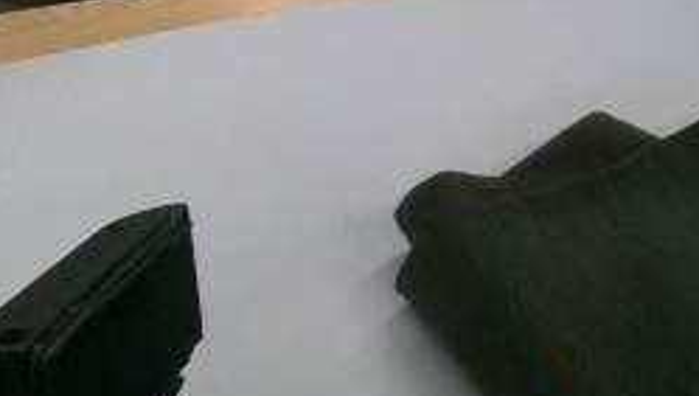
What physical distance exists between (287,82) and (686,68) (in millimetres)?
242

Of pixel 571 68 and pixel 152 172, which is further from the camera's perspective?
pixel 571 68

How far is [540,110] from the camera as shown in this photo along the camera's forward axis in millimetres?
320

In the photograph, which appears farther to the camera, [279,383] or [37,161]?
[37,161]

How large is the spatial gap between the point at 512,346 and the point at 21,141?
0.24 meters

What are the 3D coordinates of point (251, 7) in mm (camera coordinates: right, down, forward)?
(-67, -132, 428)

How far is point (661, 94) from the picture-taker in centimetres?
33.6

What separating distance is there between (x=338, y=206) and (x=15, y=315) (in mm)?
199

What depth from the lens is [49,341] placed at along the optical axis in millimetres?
65

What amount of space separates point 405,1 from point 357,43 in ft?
0.21

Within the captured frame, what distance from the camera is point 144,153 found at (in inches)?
11.29

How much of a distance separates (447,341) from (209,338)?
0.08 metres

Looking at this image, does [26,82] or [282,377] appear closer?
[282,377]

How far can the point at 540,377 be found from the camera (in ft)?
0.60

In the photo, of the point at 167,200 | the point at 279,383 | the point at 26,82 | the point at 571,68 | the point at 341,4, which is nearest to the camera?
the point at 279,383

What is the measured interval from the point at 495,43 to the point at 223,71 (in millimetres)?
164

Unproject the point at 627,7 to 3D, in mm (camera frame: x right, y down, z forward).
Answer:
(196, -135, 412)

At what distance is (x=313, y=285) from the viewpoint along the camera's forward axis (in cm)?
23.6

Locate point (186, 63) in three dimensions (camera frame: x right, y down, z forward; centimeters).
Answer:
(-8.8, -7.4, 34.1)

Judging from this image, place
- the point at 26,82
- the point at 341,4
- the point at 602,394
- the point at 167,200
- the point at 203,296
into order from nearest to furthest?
the point at 602,394
the point at 203,296
the point at 167,200
the point at 26,82
the point at 341,4

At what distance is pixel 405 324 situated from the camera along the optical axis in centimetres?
22.3

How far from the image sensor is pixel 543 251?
210mm

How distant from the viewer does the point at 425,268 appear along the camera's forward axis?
0.21 m
